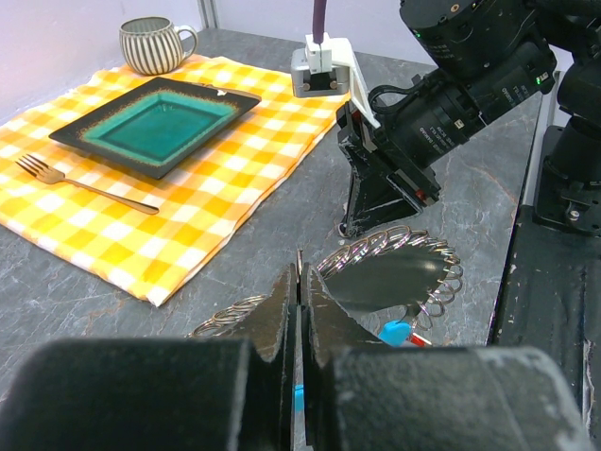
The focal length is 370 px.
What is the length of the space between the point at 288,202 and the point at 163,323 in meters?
0.181

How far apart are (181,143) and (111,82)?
0.882ft

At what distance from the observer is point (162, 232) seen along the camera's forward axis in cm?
38.7

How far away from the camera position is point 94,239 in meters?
0.381

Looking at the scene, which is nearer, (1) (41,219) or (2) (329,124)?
(1) (41,219)

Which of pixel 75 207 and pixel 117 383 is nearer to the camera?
pixel 117 383

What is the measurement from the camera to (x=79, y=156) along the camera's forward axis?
49.1 centimetres

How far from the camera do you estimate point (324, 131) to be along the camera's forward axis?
507 mm

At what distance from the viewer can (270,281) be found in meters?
0.345

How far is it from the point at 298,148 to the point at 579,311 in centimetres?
34.0

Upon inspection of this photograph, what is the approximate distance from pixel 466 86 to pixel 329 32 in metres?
0.583

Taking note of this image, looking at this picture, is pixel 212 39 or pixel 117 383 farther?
pixel 212 39

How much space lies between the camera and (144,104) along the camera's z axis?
56.5cm

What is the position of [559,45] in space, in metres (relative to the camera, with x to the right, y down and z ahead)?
(0.180, -0.125, 0.253)

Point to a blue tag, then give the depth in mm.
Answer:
(396, 332), 217 mm

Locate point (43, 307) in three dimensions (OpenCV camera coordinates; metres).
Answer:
(-0.232, 0.074, 0.334)

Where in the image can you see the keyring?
(399, 247)

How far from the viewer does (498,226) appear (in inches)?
15.02

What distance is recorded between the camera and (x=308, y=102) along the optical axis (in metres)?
0.568
